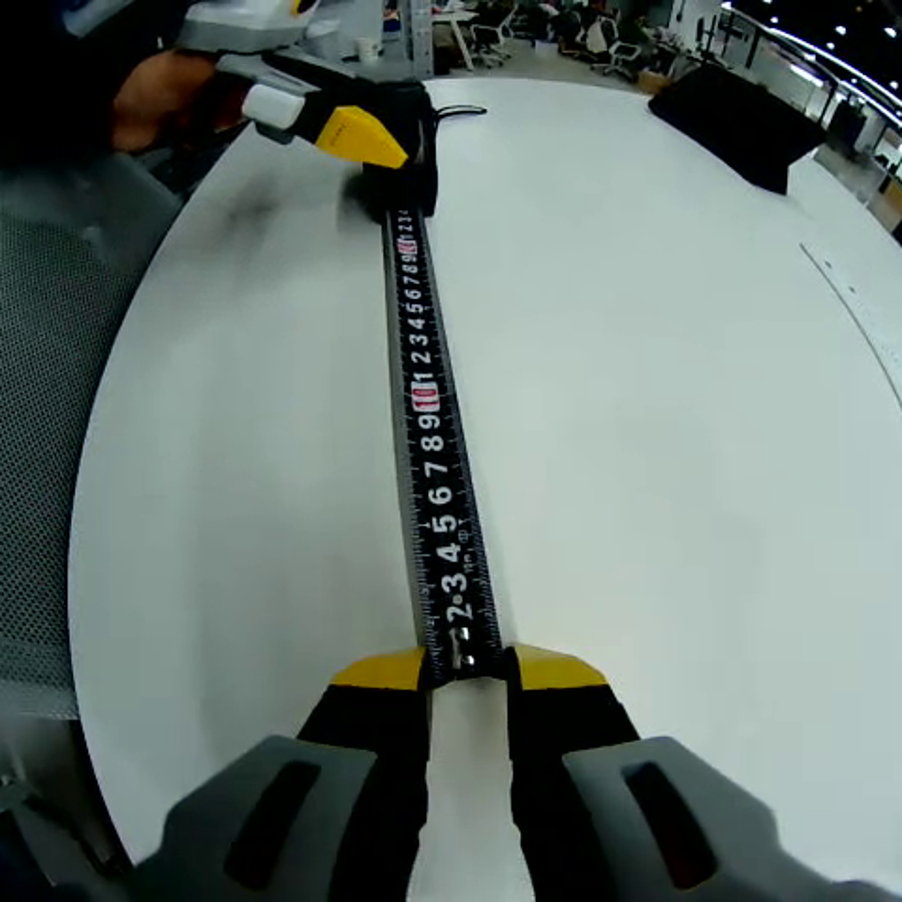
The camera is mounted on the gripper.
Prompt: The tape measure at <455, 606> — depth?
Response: 11.7 cm

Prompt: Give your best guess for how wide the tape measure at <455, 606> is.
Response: 2.4 cm

